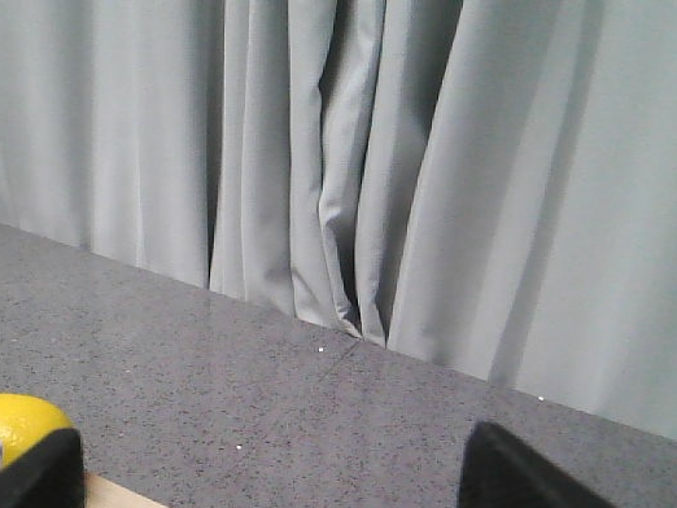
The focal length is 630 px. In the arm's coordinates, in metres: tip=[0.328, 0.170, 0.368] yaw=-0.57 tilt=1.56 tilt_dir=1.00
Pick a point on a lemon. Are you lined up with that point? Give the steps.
Lemon: at (20, 420)
Where the gripper would land if lowered straight down: below the image
Gap right in the image ≈ -0.148 m
Gap up in the image ≈ 0.235 m
Image right, in the arm's axes = (cos(yaw), sin(yaw)) = (cos(-0.57), sin(-0.57)) = (0.842, -0.540)
Image up, in the arm's axes = (-sin(yaw), cos(yaw)) = (0.540, 0.842)
Move = gap right · image right + gap up · image up = -0.148 · (0.842, -0.540) + 0.235 · (0.540, 0.842) = (0.002, 0.278) m
New position = tip + move = (0.328, 0.170) + (0.002, 0.278) = (0.330, 0.448) m
Distance to move = √(0.002² + 0.278²) = 0.278 m
Lined up (within 0.02 m)? 0.278 ≥ 0.02, so no
